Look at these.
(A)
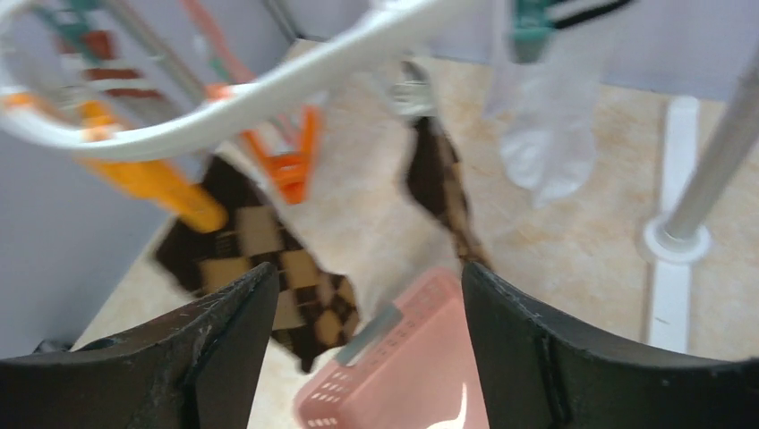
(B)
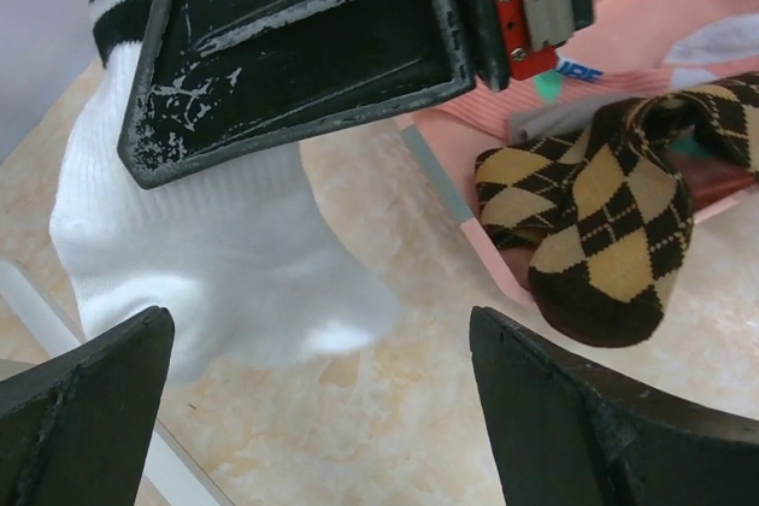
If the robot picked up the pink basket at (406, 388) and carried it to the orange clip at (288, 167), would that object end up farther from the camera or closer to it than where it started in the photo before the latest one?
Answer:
Closer
